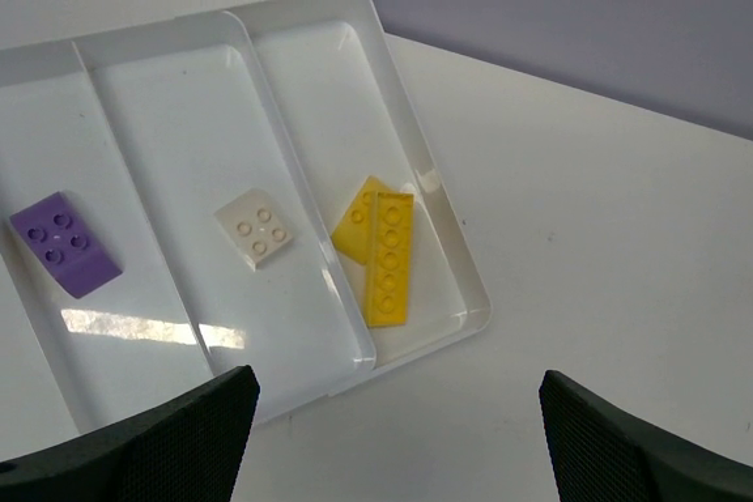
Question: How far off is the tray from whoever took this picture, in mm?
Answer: 346

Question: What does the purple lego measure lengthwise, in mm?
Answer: 60

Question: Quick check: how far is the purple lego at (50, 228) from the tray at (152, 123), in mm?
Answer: 96

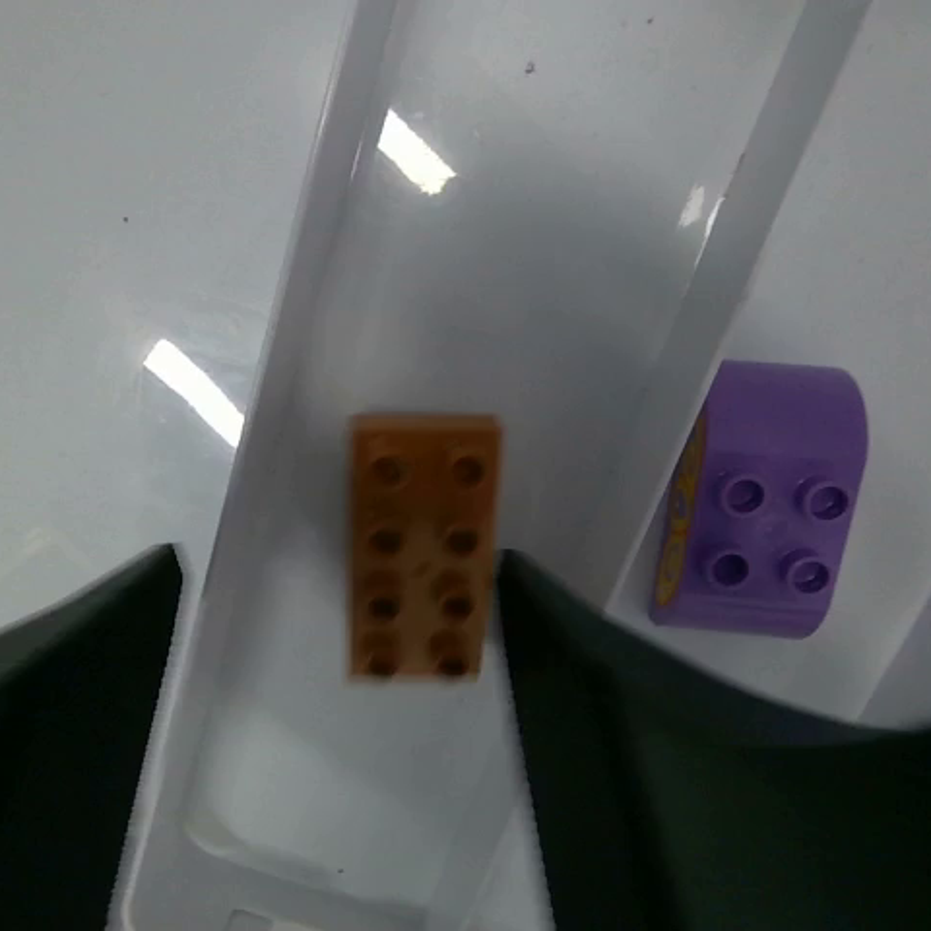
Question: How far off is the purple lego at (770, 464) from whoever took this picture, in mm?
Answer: 150

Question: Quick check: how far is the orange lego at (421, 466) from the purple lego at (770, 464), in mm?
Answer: 69

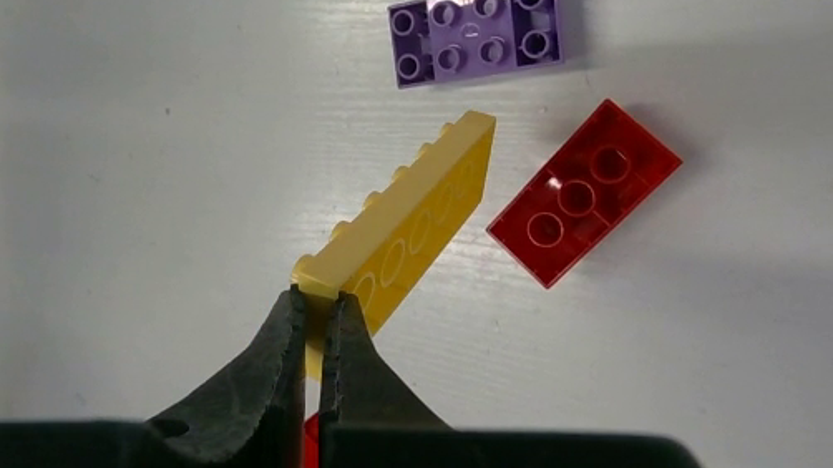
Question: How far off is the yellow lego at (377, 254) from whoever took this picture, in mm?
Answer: 153

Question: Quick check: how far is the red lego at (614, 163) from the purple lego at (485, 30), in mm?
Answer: 65

